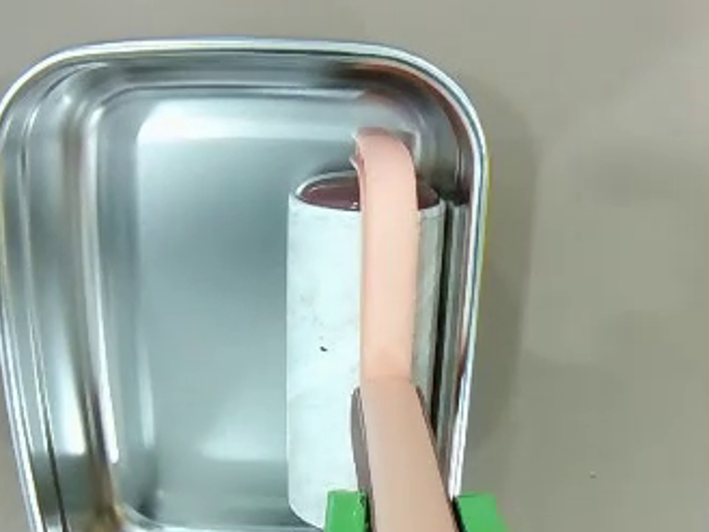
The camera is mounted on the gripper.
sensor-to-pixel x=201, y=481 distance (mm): 273
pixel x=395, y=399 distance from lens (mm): 177
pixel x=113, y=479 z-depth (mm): 266
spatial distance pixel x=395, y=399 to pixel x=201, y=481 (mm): 125
